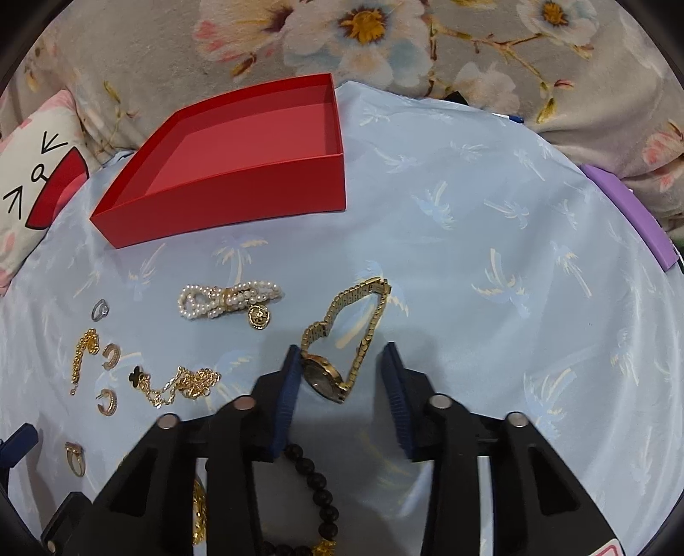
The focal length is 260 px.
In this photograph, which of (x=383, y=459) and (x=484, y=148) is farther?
(x=484, y=148)

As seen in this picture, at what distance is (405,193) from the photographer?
0.204m

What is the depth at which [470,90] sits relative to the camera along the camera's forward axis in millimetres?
311

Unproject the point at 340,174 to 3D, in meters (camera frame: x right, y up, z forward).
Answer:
(-0.002, 0.075, 0.164)

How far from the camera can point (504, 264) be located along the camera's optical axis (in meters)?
0.160

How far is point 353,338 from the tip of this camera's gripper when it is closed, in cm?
1.2

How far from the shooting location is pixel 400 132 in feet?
0.852

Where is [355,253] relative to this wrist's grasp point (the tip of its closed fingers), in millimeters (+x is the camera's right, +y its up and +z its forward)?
(7, 58, 40)

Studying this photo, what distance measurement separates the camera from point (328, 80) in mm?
278

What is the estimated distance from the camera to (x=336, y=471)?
0.093 metres

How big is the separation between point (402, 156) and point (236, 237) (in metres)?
0.177

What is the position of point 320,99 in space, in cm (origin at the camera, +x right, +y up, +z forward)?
(-3.2, 26.6, 30.4)

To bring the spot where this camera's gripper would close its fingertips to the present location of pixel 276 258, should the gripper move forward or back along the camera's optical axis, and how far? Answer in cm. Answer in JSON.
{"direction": "forward", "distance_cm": 4.1}

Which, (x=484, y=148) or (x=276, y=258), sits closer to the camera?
(x=276, y=258)

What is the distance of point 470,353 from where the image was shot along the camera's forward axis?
124 mm

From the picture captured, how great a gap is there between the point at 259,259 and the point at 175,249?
84mm

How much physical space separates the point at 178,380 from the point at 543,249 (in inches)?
10.60

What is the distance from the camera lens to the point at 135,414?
103 millimetres

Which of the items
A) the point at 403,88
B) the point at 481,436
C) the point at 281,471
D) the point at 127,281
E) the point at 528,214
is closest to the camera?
the point at 481,436

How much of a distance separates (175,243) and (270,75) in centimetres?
33.3

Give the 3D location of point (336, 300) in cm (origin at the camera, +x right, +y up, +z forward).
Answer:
(-0.4, -0.7, 14.1)

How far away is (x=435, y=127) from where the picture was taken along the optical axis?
0.260 m

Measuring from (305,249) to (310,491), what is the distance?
0.142 meters

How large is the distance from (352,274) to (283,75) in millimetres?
383

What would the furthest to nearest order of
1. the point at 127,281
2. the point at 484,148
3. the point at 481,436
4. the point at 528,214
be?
the point at 484,148
the point at 528,214
the point at 127,281
the point at 481,436

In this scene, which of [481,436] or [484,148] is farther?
[484,148]

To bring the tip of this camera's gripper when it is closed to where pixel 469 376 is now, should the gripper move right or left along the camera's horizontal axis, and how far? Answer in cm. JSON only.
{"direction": "right", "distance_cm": 6.1}
